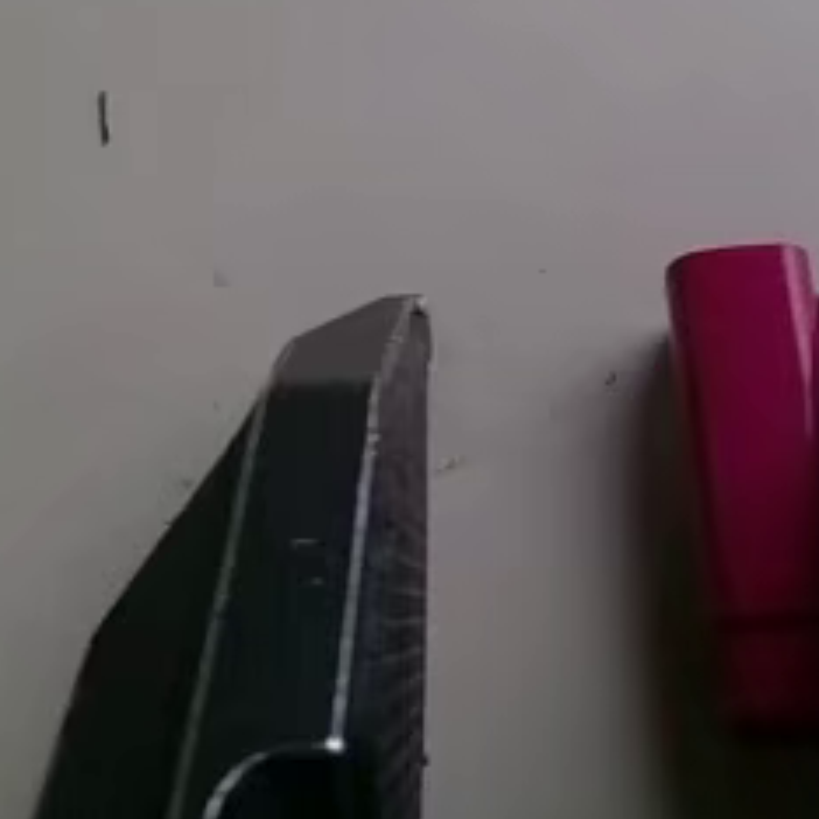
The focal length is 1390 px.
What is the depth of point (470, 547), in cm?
10.0
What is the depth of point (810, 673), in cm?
8.1
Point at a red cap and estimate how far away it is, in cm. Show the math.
Pixel: (750, 474)
Edge pixels: (737, 245), (798, 731)
Size in the image = sqrt((798 - 737)**2 + (731 - 245)**2) = 490 px
True size ~ 3.1 cm
Depth = focal length * true size / size in the image = 1390 * 3.1 / 490 = 8.8 cm
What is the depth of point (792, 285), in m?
0.091
